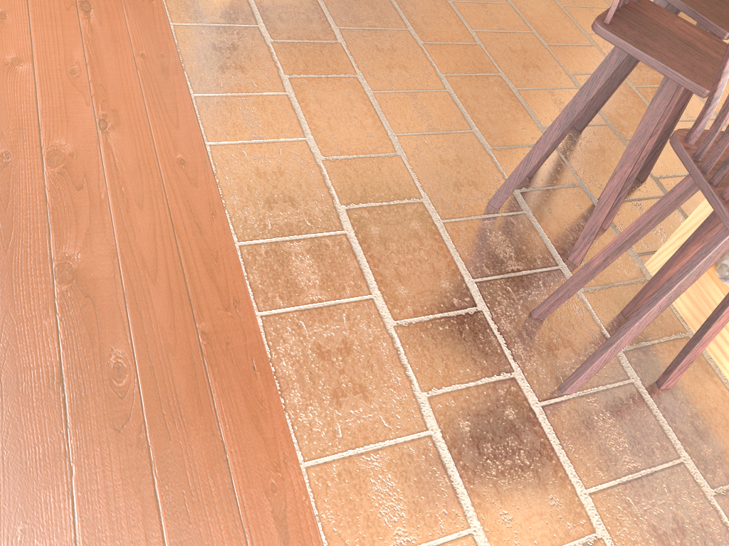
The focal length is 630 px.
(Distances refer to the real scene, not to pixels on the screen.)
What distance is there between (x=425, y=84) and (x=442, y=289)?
1.27m

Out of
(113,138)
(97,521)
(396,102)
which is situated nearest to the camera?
(97,521)

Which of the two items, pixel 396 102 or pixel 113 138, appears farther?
pixel 396 102

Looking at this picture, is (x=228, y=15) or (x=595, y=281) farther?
(x=228, y=15)

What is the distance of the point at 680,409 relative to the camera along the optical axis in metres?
2.21

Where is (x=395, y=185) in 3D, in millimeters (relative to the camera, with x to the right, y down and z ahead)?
(127, -357, 2581)

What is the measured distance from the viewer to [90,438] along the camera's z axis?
5.51 feet

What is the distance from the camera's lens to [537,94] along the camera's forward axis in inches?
129

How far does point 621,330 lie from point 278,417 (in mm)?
1063

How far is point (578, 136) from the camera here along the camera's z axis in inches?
123

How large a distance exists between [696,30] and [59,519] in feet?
7.95

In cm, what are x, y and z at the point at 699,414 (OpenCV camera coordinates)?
(118, 50, 222)

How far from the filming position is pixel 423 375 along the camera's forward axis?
80.7 inches

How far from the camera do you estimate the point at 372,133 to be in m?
2.76

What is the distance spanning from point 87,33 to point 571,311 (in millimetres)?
2323

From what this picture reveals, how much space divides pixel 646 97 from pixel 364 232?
6.97 feet

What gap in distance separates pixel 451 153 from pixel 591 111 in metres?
0.79

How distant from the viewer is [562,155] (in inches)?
118

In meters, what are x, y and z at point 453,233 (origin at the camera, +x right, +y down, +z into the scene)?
(0.35, -0.16, 2.49)

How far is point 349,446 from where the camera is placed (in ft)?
6.02

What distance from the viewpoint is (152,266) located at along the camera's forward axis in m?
2.06

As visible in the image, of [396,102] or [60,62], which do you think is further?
[396,102]

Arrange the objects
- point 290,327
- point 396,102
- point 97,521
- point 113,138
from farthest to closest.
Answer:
point 396,102
point 113,138
point 290,327
point 97,521
